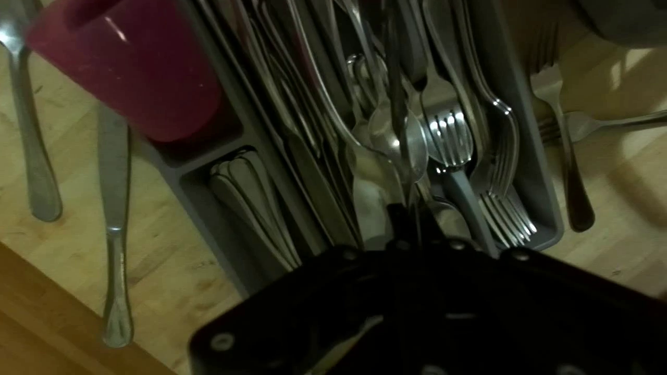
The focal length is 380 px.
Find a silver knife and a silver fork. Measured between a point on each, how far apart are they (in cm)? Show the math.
Silver knife: pixel (112, 124), depth ≈ 28.7 cm
Silver fork: pixel (543, 64), depth ≈ 30.3 cm
Offset across the image ≈ 33.6 cm
Depth offset = 30.3 − 28.7 = 1.6 cm
Straight-line distance = √(offset across the image² + depth offset²) = √(33.6² + 1.6²) = 33.6 cm
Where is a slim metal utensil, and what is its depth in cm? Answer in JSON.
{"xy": [38, 197], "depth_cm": 30.0}
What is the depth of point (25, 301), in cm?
130.8
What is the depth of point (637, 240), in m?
0.37
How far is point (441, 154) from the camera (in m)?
0.29
